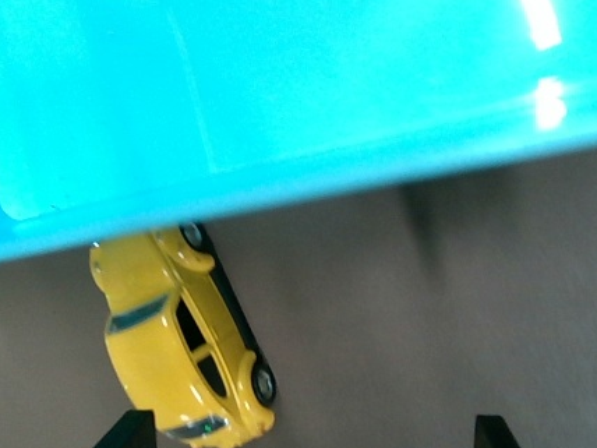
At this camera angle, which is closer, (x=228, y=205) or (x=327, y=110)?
(x=228, y=205)

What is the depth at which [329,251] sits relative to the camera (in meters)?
0.215

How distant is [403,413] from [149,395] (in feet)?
0.332

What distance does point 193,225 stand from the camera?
0.228m

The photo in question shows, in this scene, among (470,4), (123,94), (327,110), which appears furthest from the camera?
(123,94)

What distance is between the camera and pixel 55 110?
24.4 centimetres

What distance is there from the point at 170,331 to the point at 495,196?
0.130 meters

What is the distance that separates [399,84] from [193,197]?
0.091 m

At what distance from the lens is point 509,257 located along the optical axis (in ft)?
0.627

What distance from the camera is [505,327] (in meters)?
0.196

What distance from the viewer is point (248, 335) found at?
0.761 ft

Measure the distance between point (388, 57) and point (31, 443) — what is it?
0.259m

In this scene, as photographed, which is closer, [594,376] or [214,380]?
[594,376]

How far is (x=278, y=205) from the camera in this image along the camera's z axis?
218 millimetres

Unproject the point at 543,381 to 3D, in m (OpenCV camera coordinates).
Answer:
(0.093, 0.060, 0.195)

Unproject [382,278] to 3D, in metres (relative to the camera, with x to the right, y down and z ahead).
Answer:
(0.033, 0.021, 0.209)

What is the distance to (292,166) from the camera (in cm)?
20.6

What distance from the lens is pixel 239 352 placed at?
0.224 m

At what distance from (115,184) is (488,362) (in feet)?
0.562

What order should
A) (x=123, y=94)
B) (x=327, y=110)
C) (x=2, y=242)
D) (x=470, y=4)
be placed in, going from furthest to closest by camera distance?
(x=123, y=94)
(x=327, y=110)
(x=470, y=4)
(x=2, y=242)

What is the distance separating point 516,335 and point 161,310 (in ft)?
0.441

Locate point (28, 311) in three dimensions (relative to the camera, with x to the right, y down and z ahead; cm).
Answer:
(-12.9, 4.3, 27.1)

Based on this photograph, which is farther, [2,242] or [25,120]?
[25,120]
